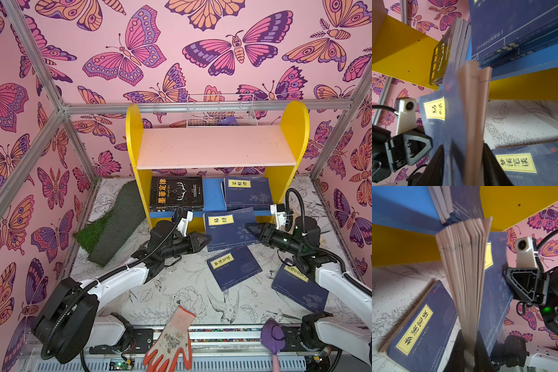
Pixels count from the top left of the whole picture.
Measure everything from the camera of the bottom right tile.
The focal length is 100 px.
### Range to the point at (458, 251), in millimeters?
The camera is 71 mm from the point at (458, 251).

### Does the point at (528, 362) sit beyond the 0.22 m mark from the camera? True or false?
True

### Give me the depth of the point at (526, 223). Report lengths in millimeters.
It's 552 mm away.

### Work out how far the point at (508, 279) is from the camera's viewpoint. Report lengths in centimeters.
I'd say 18.2 cm.

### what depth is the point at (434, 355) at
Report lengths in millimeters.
Depth: 247 mm.

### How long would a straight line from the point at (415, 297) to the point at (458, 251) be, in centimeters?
Just about 22.7 cm.

